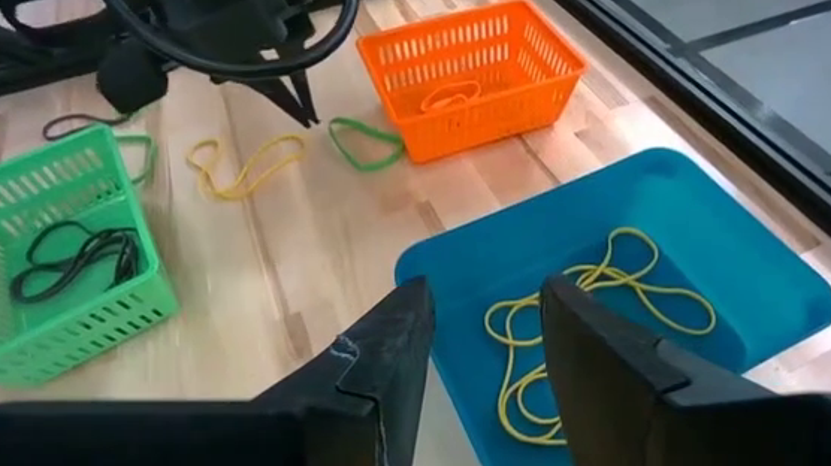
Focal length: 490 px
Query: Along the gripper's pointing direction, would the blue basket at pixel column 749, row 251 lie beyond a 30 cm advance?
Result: nope
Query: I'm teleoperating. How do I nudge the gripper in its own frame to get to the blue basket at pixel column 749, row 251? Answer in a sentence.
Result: Move the gripper 15 cm right, 5 cm down and 14 cm forward.
